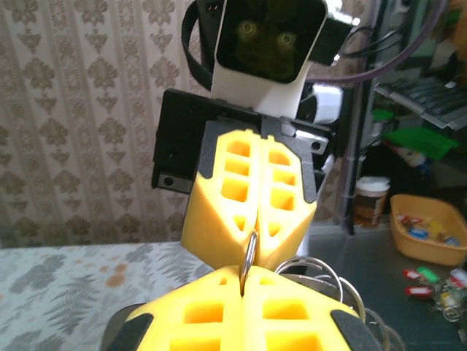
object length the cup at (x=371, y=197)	145 mm
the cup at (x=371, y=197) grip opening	91 mm
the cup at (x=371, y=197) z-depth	793 mm
